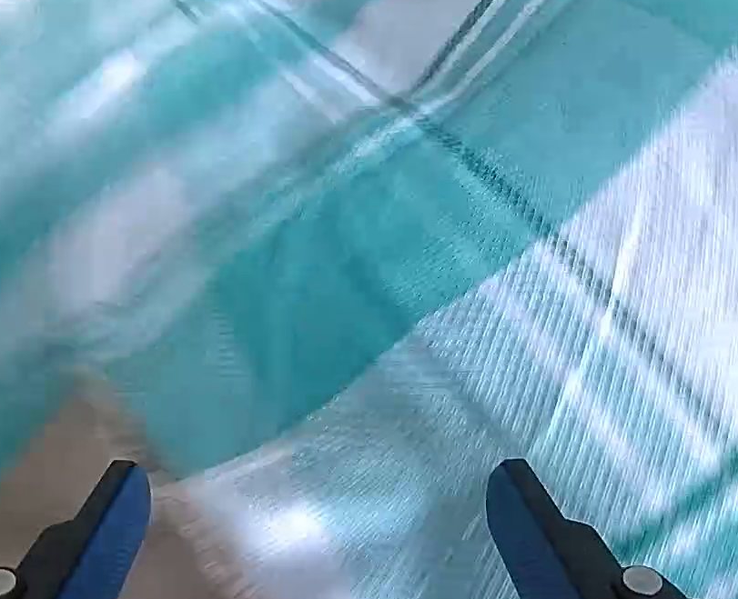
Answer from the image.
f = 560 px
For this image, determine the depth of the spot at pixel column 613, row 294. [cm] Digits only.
11.8

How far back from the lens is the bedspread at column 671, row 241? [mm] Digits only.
116

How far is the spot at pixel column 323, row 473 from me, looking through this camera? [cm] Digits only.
13.0

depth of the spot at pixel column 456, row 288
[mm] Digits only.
138

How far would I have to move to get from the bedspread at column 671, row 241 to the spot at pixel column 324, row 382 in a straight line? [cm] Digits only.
9.3

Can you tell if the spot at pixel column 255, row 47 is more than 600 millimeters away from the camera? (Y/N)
N.

